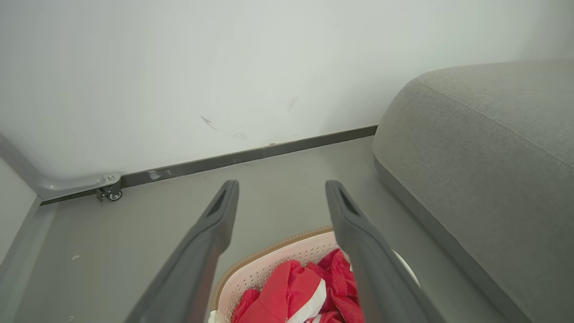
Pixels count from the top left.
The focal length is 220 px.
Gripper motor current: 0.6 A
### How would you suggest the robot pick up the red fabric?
Pinch a raised fold of the fabric gently and lift it straight up so it doesn't snag on the basket.

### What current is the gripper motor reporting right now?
The gripper motor is reporting 0.6 A.

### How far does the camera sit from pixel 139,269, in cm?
roughly 49.3 centimetres

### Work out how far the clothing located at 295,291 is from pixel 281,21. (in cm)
roughly 59.6 centimetres

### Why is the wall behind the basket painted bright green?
The wall isn't green; it's white with a few scuff marks.

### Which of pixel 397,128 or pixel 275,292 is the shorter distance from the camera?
pixel 275,292

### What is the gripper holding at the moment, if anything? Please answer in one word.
Nothing

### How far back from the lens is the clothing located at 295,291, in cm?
roughly 34.4 centimetres

